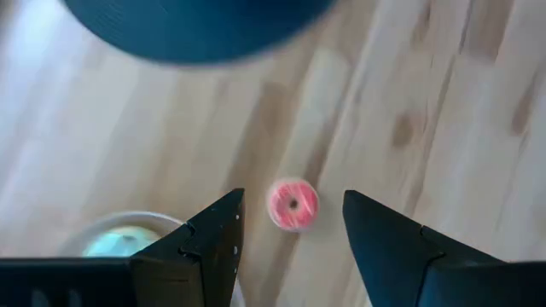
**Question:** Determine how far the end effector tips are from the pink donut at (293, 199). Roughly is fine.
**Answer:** ~16 centimeters.

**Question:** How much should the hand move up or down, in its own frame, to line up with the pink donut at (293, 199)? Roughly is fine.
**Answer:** Down 8 centimeters.

